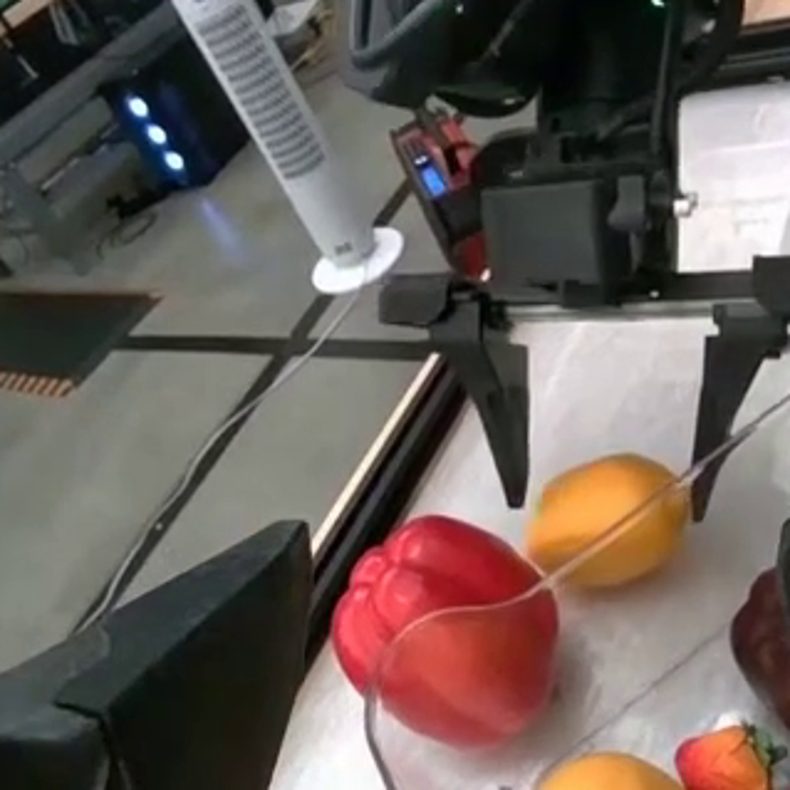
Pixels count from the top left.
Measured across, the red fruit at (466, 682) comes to 8.9cm.
